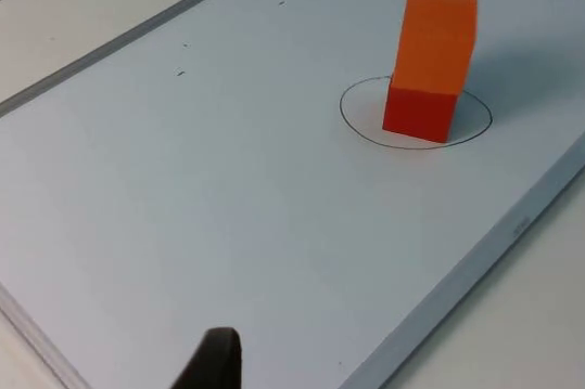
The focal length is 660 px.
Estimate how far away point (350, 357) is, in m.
0.41
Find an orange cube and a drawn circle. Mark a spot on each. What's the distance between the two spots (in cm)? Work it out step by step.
Orange cube: at (439, 27), depth ≈ 46.9 cm
Drawn circle: at (361, 103), depth ≈ 55.9 cm
Offset in the image plane ≈ 5.9 cm
Depth offset = 55.9 − 46.9 = 9.0 cm
Total distance = √(offset in the image plane² + depth offset²) = √(5.9² + 9.0²) = 10.8 cm
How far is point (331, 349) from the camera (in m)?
0.42
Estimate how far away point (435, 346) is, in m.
0.42
